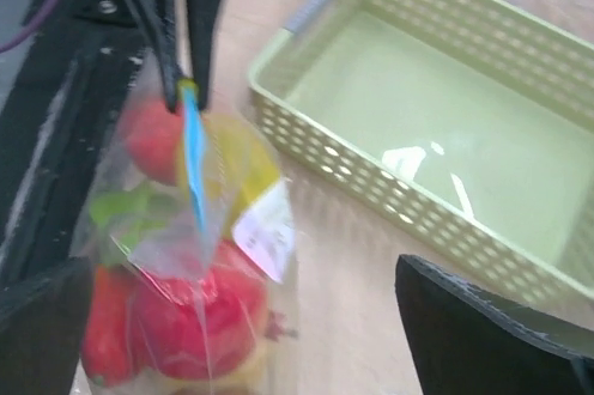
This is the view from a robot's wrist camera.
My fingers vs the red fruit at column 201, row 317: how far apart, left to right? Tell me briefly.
0.8 in left or so.

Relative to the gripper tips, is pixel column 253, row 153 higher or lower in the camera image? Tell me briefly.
Pixel column 253, row 153 is higher in the camera image.

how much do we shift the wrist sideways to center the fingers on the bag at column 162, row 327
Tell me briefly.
Roughly 1.5 in left for the bag at column 162, row 327.

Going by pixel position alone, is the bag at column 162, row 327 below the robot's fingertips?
Yes.

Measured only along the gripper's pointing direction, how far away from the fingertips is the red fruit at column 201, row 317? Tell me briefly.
The red fruit at column 201, row 317: 1.5 in.

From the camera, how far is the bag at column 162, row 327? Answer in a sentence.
That's 9.6 in.

